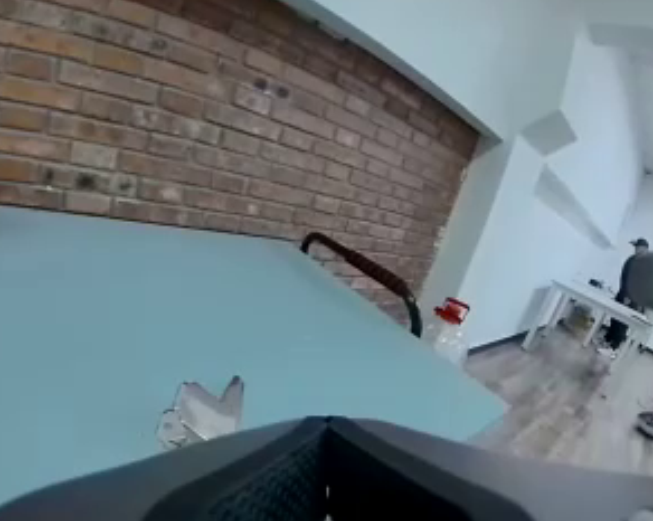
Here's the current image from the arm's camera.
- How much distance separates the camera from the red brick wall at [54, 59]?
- 21.1 inches.
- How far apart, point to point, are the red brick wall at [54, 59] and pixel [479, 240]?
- 63.6 inches.
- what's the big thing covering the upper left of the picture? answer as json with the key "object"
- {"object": "brick wall"}
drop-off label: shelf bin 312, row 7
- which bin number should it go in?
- bin 312
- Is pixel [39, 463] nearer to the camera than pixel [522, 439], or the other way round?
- Pixel [39, 463].
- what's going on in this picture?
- a tilted view from a gripper over a light blue tabletop with a crumpled whitish item on it, in a room with a brick wall, white walls and a person by a white table in the background.
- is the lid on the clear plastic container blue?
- no, it's red
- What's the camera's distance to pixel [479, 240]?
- 57.5 inches.
